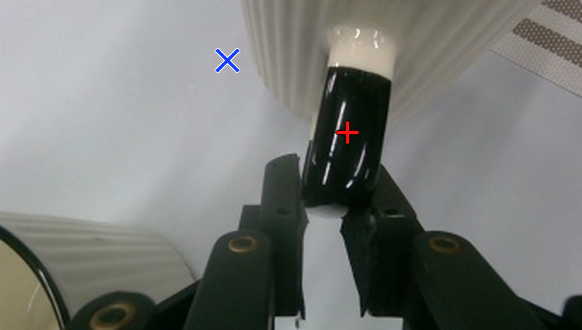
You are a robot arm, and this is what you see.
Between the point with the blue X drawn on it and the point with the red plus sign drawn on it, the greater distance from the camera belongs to the point with the blue X drawn on it.
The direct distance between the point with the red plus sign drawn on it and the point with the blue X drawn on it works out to 148 mm.
